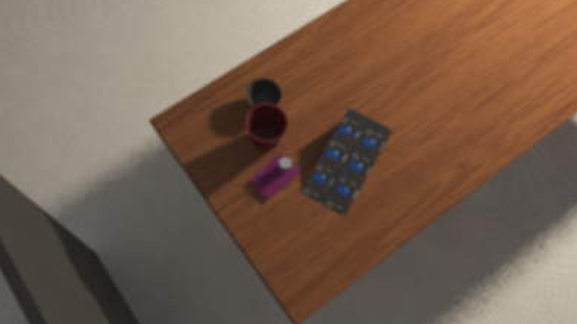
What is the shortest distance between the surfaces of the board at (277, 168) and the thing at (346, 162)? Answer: Around 2.6 cm
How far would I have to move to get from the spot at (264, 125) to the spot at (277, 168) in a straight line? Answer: Around 10.9 cm
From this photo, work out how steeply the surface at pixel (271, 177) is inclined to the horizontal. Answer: Around 1 deg
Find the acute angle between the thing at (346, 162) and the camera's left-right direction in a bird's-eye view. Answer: Around 61 deg
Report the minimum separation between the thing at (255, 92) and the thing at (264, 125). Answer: Around 1.4 cm
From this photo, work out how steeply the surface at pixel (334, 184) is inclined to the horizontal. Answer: Around 16 deg
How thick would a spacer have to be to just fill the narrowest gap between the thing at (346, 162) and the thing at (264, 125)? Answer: Around 9.6 cm
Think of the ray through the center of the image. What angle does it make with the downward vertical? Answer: Around 22 deg
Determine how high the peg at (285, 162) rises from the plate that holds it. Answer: Around 2.8 cm
